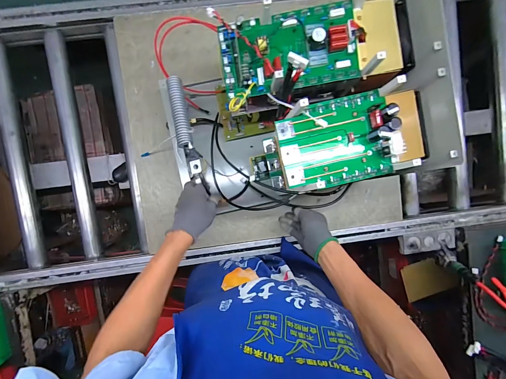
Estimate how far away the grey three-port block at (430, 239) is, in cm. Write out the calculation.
Opposite edges: (399, 245), (455, 238)
True size: about 16.1 cm
Size in pixels = sqrt((455 - 399)^2 + (245 - 238)^2) = 56 px
Focal length: about 270 px
Distance from the camera = focal length * true size / size in pixels = 270 * 16.1 / 56 = 77.6 cm
